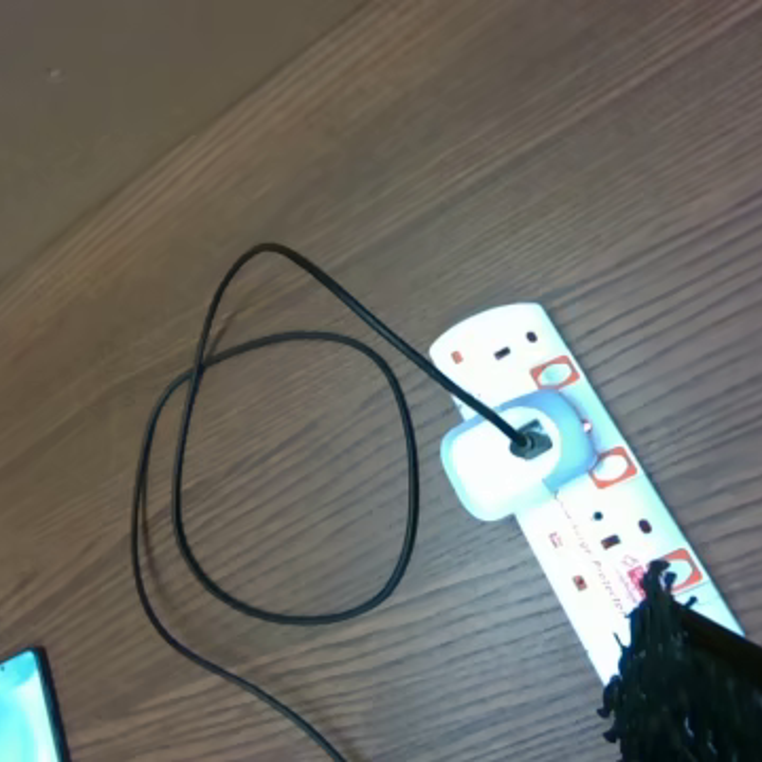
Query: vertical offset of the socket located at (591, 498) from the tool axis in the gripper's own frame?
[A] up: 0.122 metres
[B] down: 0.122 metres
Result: B
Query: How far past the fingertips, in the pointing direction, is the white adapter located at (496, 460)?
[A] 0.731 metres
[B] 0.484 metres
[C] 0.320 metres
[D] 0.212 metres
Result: D
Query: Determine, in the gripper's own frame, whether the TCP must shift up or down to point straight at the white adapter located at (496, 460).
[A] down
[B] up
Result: A
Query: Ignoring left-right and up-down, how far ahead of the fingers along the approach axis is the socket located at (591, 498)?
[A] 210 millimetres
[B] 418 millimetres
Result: A
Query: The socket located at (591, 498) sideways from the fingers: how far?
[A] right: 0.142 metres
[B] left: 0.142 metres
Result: A
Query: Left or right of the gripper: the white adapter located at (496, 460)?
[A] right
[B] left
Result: A
